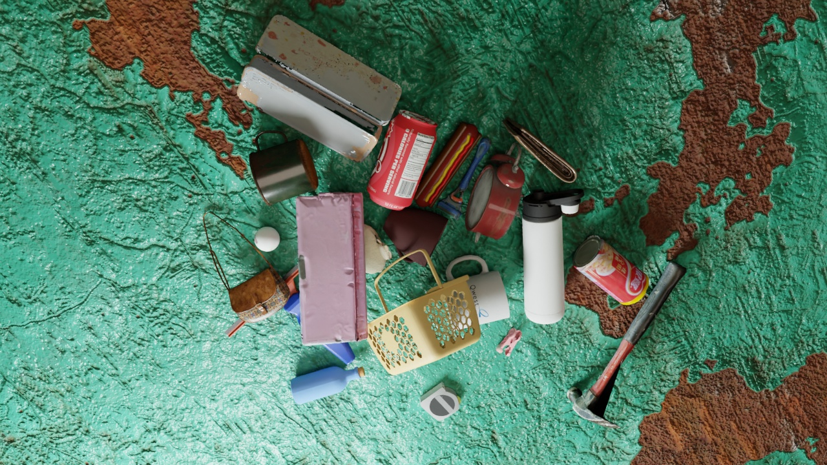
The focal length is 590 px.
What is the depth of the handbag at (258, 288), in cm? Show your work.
Edge pixels: (209, 212), (282, 308)
Actual size ≈ 19.5 cm
Size in the image = sqrt((282 - 209)^2 + (308 - 212)^2) = 121 px
Depth = focal length * actual size / size in the image = 590 * 19.5 / 121 = 95.1 cm
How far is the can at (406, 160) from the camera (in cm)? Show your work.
Edge pixels: (419, 114), (384, 207)
Actual size ≈ 15.3 cm
Size in the image = sqrt((419 - 384)^2 + (207 - 114)^2) = 99 px
Depth = focal length * actual size / size in the image = 590 * 15.3 / 99 = 91.2 cm
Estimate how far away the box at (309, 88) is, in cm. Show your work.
Edge pixels: (255, 47), (389, 122)
Actual size ≈ 22.9 cm
Size in the image = sqrt((389 - 255)^2 + (122 - 47)^2) = 154 px
Depth = focal length * actual size / size in the image = 590 * 22.9 / 154 = 87.7 cm
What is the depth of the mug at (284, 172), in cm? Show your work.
Edge pixels: (266, 130), (288, 199)
Actual size ≈ 10.9 cm
Size in the image = sqrt((288 - 266)^2 + (199 - 130)^2) = 72 px
Depth = focal length * actual size / size in the image = 590 * 10.9 / 72 = 89.3 cm
